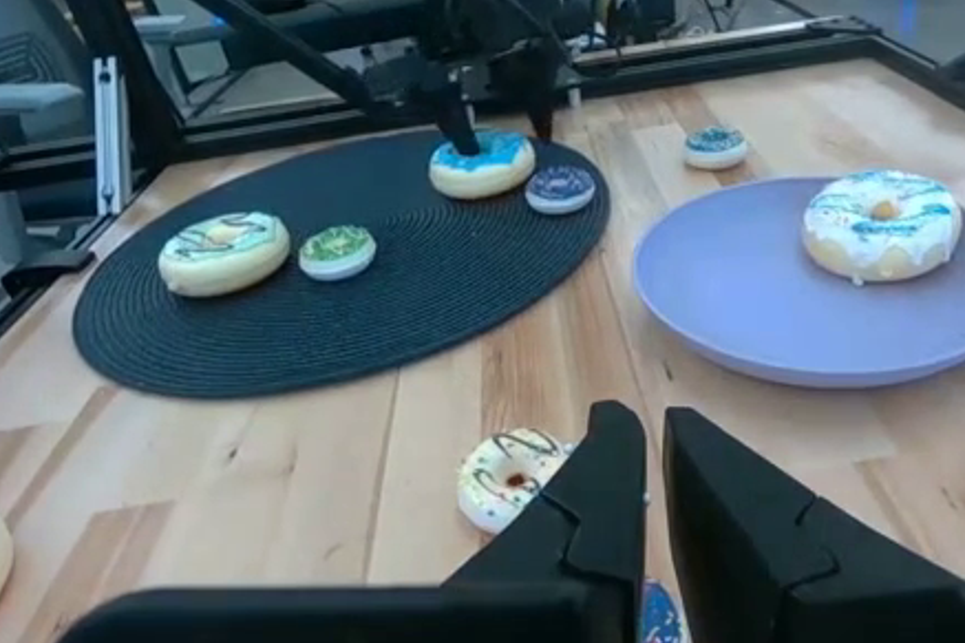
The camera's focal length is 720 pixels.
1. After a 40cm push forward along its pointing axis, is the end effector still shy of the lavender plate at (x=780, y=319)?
nope
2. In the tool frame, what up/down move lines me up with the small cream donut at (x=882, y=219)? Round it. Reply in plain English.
It's 3cm down.
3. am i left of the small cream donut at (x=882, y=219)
yep
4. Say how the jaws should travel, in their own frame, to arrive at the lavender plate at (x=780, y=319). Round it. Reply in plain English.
Shift 9cm to the right, 8cm down and 25cm forward.
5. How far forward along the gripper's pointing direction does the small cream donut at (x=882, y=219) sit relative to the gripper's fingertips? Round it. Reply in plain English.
Estimated 28cm.
